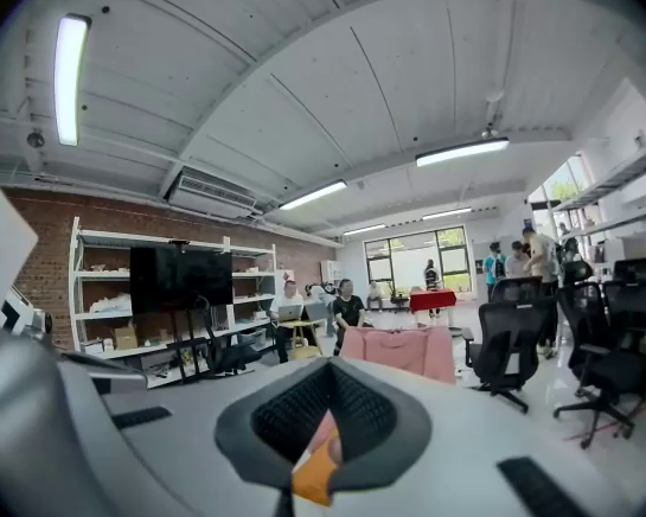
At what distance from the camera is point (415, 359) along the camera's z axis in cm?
85.2

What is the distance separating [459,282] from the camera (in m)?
4.92

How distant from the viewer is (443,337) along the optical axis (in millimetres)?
797

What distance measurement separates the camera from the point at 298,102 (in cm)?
152.7

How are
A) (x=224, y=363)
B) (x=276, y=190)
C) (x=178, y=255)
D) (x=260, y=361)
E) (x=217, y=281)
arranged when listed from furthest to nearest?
1. (x=276, y=190)
2. (x=260, y=361)
3. (x=217, y=281)
4. (x=178, y=255)
5. (x=224, y=363)

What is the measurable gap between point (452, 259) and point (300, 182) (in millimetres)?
5218

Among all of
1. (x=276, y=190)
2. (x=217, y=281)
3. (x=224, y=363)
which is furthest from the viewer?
(x=276, y=190)

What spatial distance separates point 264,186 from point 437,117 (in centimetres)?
285.9

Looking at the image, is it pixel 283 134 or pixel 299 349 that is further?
pixel 299 349

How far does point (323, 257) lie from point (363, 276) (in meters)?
1.60

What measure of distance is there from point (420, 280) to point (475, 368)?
4914mm

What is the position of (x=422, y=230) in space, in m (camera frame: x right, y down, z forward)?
(3.299, -0.952, 5.458)

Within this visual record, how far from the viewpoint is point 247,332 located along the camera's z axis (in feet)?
9.29

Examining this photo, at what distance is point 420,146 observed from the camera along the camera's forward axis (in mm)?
2224

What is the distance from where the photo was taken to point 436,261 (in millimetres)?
5223

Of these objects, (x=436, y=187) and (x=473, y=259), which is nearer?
(x=436, y=187)

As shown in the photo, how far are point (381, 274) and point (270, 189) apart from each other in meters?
4.48

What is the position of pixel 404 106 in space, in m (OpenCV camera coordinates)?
(0.893, -1.727, 1.567)

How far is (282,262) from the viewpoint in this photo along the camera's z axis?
4.71 meters

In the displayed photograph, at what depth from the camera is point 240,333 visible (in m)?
2.56

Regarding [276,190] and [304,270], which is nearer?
[276,190]

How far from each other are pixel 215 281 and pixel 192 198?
54.72 inches

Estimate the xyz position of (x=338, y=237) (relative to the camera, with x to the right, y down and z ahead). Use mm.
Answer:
(572, -776, 6644)
